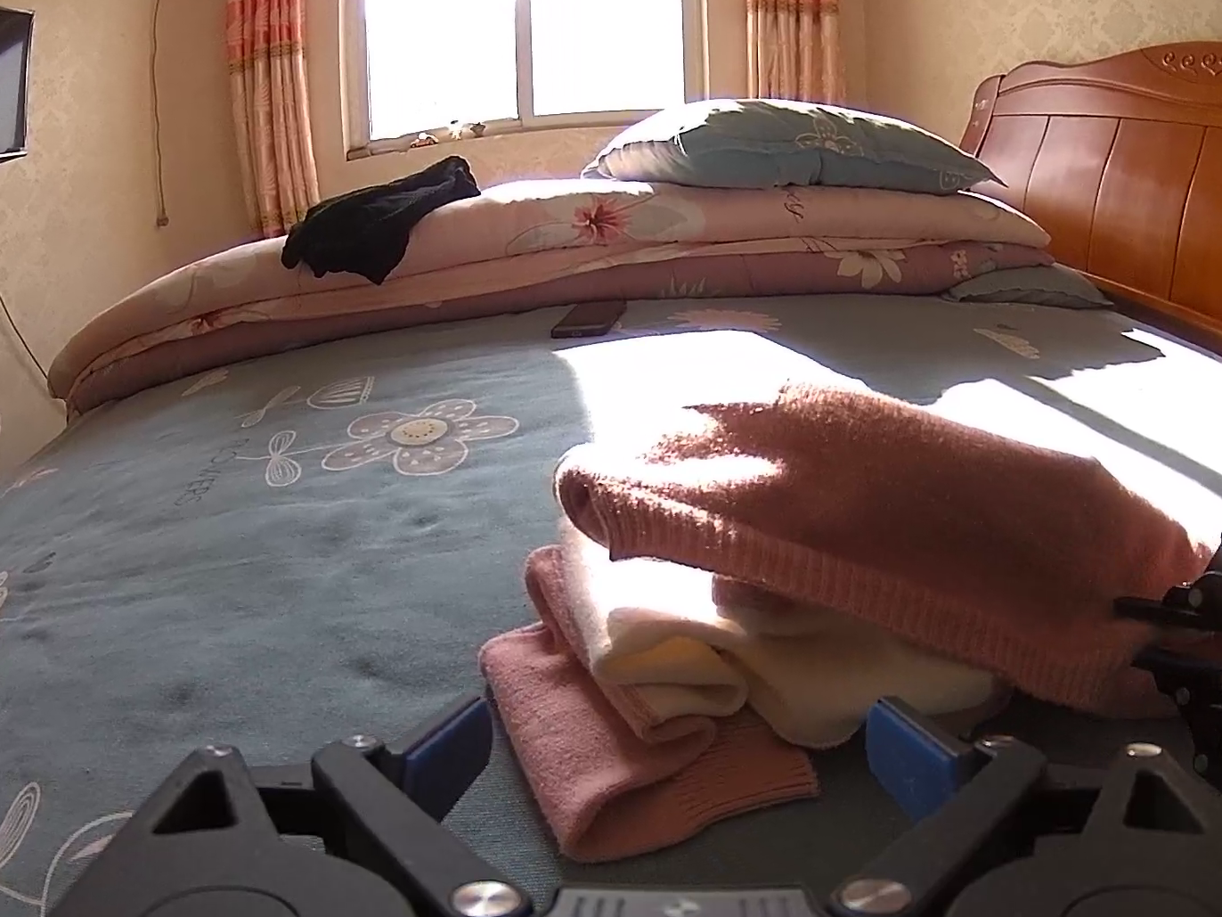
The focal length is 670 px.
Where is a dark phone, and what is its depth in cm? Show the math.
Position in the image: (588, 319)
Opposite edges: (556, 322), (621, 316)
Span in the image = sqrt((621 - 556)**2 + (322 - 316)**2) = 65 px
True span ~ 8.9 cm
Depth = focal length * true span / span in the image = 670 * 8.9 / 65 = 91.7 cm
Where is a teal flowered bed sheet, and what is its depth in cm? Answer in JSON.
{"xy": [243, 571], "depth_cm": 37.3}
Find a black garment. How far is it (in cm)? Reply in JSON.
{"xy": [377, 224], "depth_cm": 81.0}
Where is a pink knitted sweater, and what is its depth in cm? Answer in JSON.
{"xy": [911, 518], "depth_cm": 22.2}
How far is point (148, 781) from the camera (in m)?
0.226
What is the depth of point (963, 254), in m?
1.091
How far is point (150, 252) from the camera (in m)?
1.567
